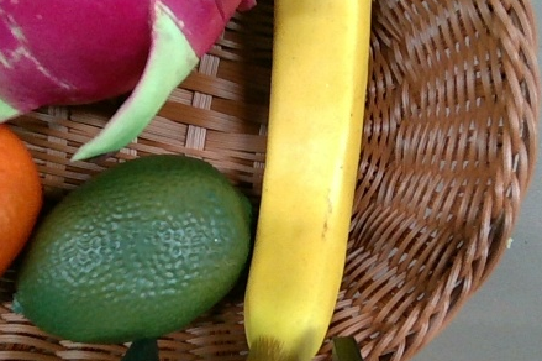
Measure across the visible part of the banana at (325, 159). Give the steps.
Actual size ≈ 3.6 cm
Endpoints: (266, 154), (358, 163)
Size in pixels = √((358 − 266)² + (163 − 154)²) = 92 px
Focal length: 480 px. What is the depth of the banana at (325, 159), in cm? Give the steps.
Distance from the camera = focal length × actual size ÷ size in pixels = 480 × 3.6 ÷ 92 = 18.8 cm
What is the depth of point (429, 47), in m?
0.204
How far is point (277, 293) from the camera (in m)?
0.164
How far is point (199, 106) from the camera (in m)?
0.216
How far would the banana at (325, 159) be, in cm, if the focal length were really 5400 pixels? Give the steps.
Distance from the camera = focal length × actual size ÷ size in pixels = 5400 × 3.6 ÷ 92 = 211.3 cm
